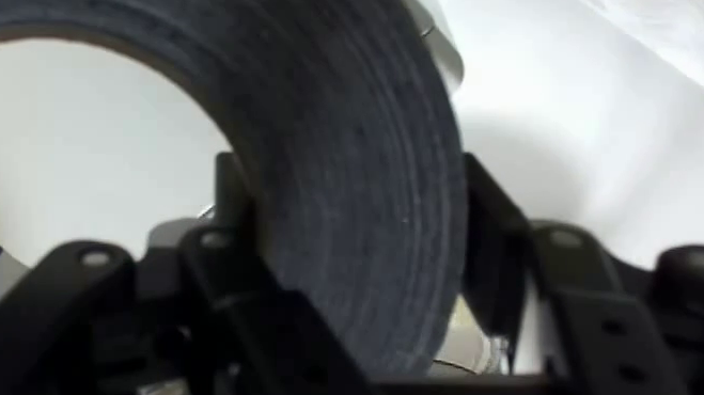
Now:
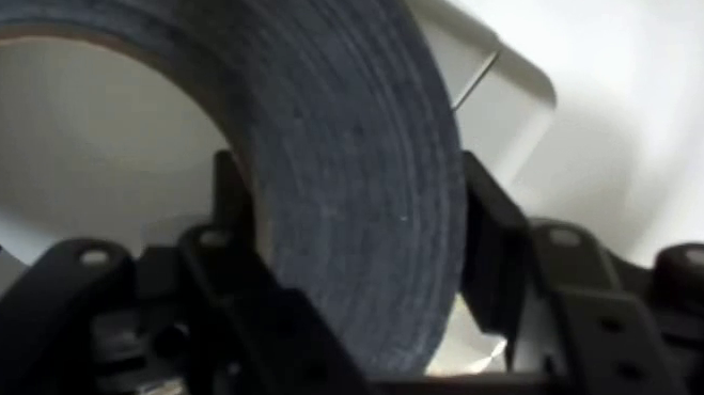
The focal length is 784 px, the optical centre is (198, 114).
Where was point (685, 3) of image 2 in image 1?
[656, 83]
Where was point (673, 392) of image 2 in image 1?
on the gripper
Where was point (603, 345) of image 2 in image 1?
on the gripper
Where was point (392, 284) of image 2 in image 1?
moved
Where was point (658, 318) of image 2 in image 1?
on the gripper
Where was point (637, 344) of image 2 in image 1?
on the gripper
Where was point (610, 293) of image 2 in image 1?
on the gripper
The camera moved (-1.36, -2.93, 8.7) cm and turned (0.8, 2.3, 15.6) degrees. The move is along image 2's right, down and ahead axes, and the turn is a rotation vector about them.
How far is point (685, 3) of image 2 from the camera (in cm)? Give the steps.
In image 1: (656, 83)
Lens distortion: small
Without the rotation = (656, 83) rotated by (-0.8, -2.3, -15.6) degrees = (592, -21)
Parallax in x = 592 - 685 = -93 px
Pixels from centre = 592 - 198 = 394 px
Depth = (focal length * move right - pixels from centre * move ahead) / parallax = (784 * (-1.36) - 394 * 8.7) / (-93) = (-1066.24 - 3427.8) / (-93) = -4494.04 / (-93) = 48.3 cm
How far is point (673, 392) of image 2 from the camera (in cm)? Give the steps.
In image 1: it moves with the camera, so can't triangulate
Depth by eye ~ 8.5 cm
